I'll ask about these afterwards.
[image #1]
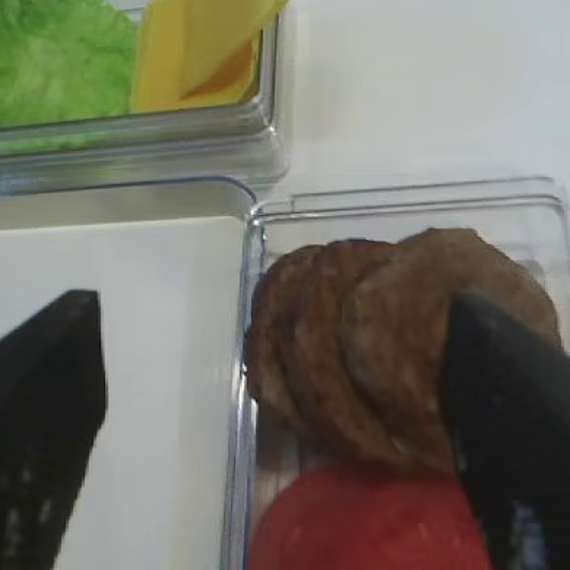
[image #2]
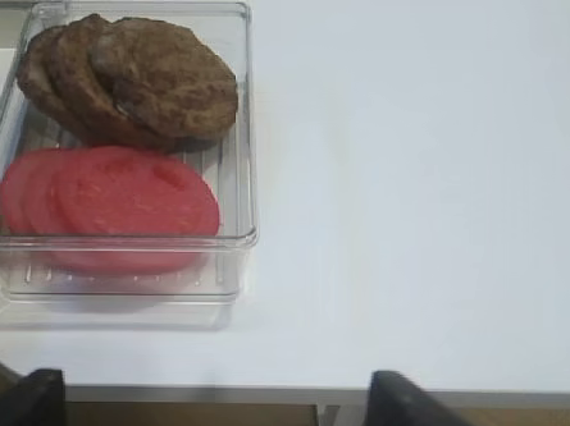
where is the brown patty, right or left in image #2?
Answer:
left
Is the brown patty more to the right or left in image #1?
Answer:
right
